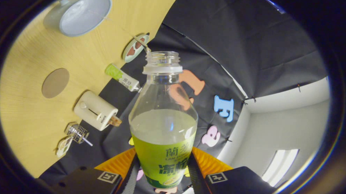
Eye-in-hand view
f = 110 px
The surface at (150, 101) appears at a camera distance of 3.4 inches.
Between the surface at (186, 106) and the toaster near (96, 111), the lens is nearest to the surface at (186, 106).
The camera is separated from the surface at (133, 173) by 3.0 inches.
Between the surface at (192, 46) and the surface at (165, 104), the one closer to the camera is the surface at (165, 104).
Out of the surface at (214, 110) and the surface at (203, 171), closest to the camera is the surface at (203, 171).
The distance from the surface at (186, 106) to the toaster near (96, 111) is 16.8 inches.
